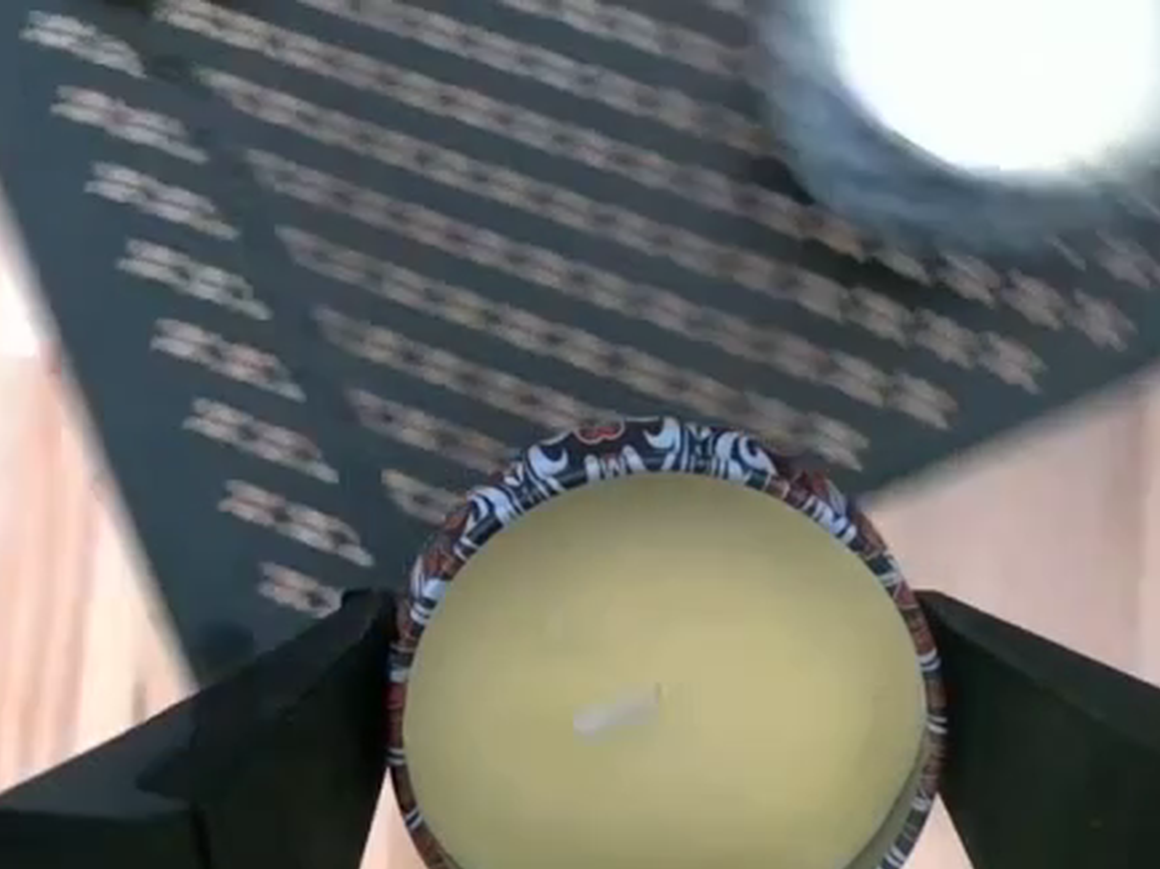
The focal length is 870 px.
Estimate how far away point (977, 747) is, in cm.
8.9
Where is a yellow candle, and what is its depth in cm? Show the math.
Position in the image: (665, 718)
Endpoints: (406, 710), (924, 710)
Apparent size = 924 - 406 = 518 px
Physical size: about 5.6 cm
Depth = focal length * physical size / apparent size = 870 * 5.6 / 518 = 9.4 cm
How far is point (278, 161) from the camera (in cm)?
15.4
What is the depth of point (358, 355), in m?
0.152
